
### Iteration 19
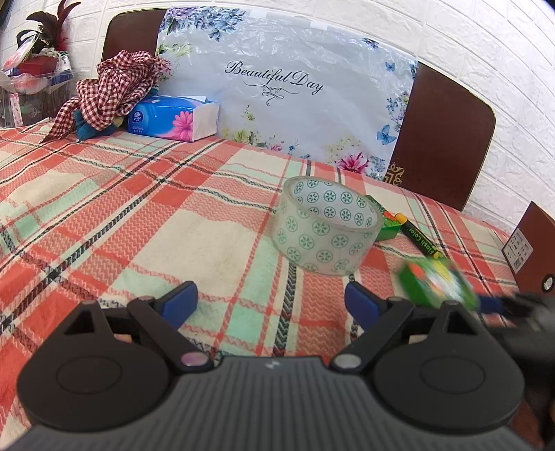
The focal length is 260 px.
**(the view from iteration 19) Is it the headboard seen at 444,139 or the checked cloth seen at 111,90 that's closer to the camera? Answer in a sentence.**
The checked cloth is in front.

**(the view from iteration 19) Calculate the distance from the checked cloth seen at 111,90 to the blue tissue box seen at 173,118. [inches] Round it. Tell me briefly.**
Just about 4 inches.


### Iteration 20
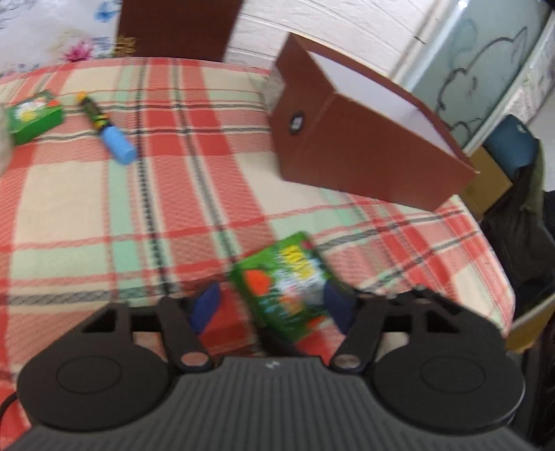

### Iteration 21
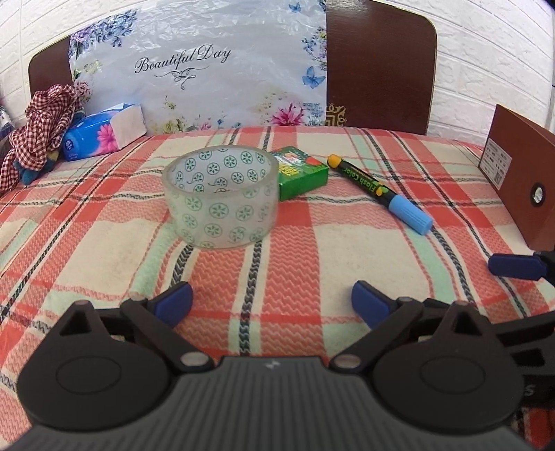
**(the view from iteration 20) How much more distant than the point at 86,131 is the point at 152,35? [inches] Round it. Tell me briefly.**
Approximately 4 inches.


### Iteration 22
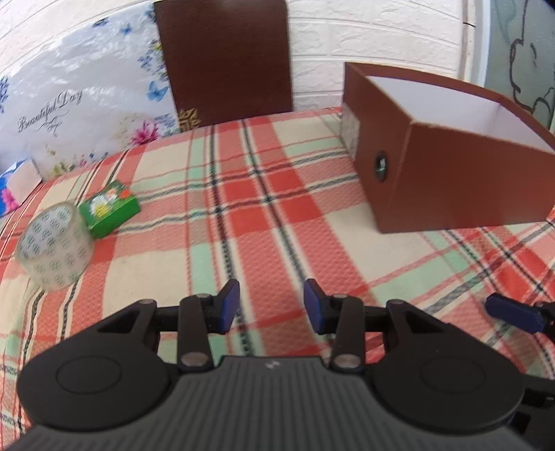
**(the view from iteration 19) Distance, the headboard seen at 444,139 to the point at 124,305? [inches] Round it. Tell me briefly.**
21 inches or so.


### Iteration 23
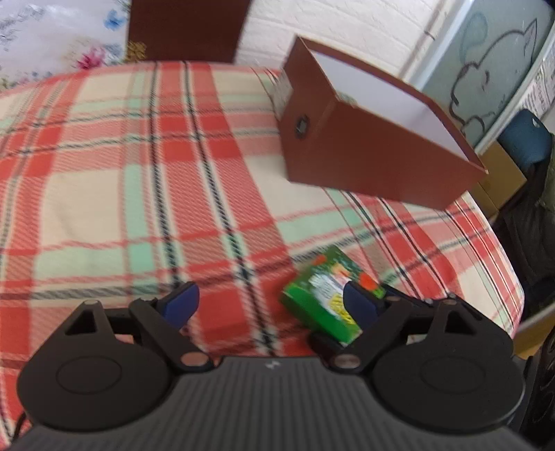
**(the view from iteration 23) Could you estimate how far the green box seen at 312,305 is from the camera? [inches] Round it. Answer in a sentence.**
I'd say 6 inches.

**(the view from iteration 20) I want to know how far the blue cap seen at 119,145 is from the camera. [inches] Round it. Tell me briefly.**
About 7 inches from the camera.

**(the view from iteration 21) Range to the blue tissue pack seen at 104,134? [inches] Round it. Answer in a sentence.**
I'd estimate 13 inches.

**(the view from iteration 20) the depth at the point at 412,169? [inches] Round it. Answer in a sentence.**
That's 10 inches.

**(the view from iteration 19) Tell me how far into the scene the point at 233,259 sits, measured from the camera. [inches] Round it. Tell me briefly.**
7 inches from the camera.

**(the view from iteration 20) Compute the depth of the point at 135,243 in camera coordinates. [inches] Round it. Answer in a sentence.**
The point at 135,243 sits about 6 inches away.

